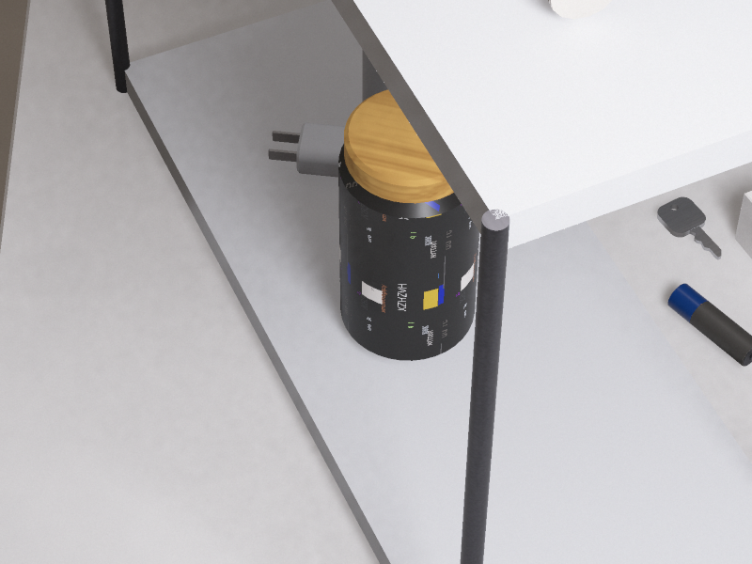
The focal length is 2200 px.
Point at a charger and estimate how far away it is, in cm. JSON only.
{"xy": [312, 148], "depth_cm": 110.9}
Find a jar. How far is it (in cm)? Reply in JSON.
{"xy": [401, 240], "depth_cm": 97.2}
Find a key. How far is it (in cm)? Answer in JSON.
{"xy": [687, 223], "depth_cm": 112.1}
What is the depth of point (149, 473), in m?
1.027
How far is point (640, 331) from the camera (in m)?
1.060
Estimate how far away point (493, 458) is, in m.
1.013
